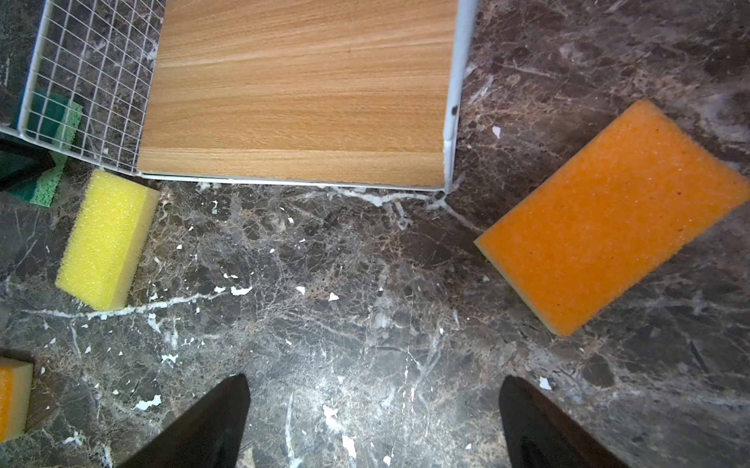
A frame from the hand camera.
Input: If this photo were printed on thin paper and viewed through the back against a light, would the yellow sponge at <113, 221> appear to the left or right of the orange rectangular foam sponge at <641, 190>?
Output: right
Input: Packing a shelf left to right in the order shown in the photo, does the orange rectangular foam sponge at <641, 190> go in after or before the yellow sponge at <113, 221>?
Output: after
Input: If the two were slid sideways, each keeping its distance from the camera, until they overlapped in the picture, which of the orange rectangular foam sponge at <641, 190> or the yellow sponge at <113, 221> would be partly hidden?
Output: the yellow sponge
Input: Sorting objects by depth in ascending order, with depth measured from the camera, which comes first, the yellow sponge at <113, 221> or the orange rectangular foam sponge at <641, 190>?
Output: the orange rectangular foam sponge
